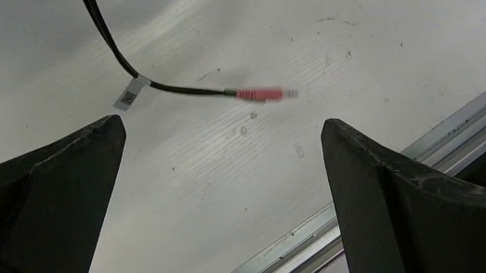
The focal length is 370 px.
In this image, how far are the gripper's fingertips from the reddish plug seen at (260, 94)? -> About 6.3 in from the reddish plug seen at (260, 94).
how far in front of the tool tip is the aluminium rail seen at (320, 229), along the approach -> Estimated 1.0 in.
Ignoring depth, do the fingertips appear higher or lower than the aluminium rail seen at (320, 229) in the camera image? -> In the camera image, the fingertips appear higher than the aluminium rail seen at (320, 229).
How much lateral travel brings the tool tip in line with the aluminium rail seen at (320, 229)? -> From here, 3.2 in right.
